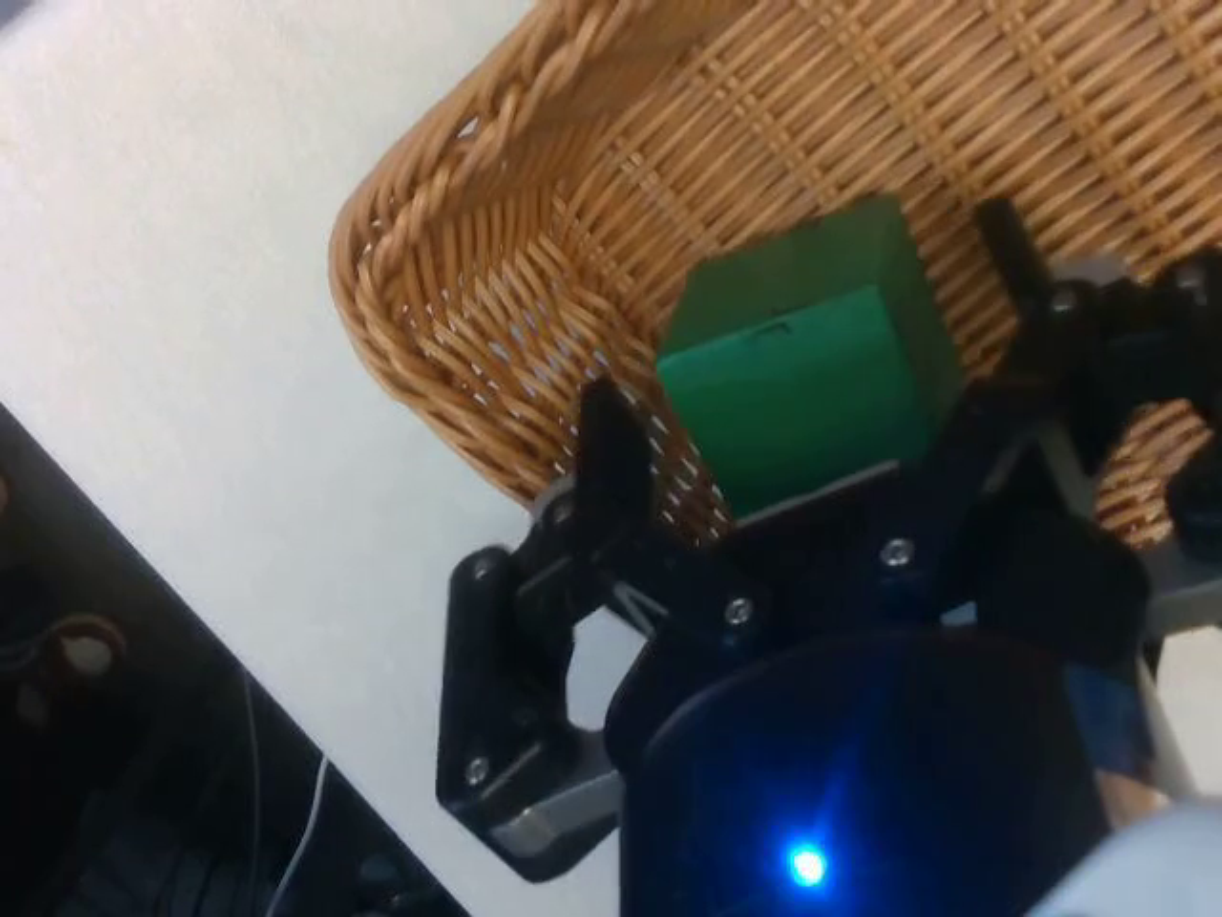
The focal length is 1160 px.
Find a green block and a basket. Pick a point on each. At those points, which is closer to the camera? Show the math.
Green block: pixel (808, 362), depth ≈ 23.5 cm
Basket: pixel (634, 138), depth ≈ 27.2 cm
Depths: 23.5 < 27.2
Closer to the camera: green block
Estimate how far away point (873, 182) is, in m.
0.264
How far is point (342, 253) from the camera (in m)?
0.248
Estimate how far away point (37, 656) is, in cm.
174.9
